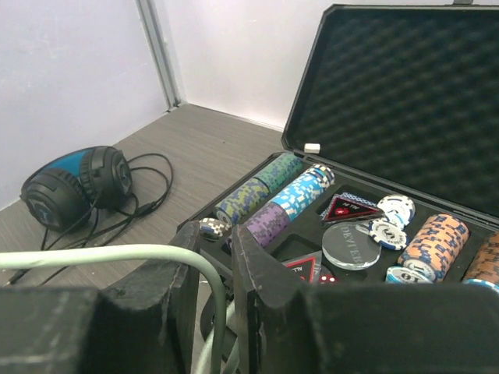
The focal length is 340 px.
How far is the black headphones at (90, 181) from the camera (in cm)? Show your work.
Real size ≈ 16.1 cm
Edge pixels: (30, 210), (128, 164)
Apparent size = sqrt((128 - 30)^2 + (210 - 164)^2) = 108 px
Distance from the camera = focal length * real size / apparent size = 340 * 16.1 / 108 = 50.7 cm
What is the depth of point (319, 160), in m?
0.470
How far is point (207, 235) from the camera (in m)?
0.402
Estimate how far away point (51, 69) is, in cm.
67.5
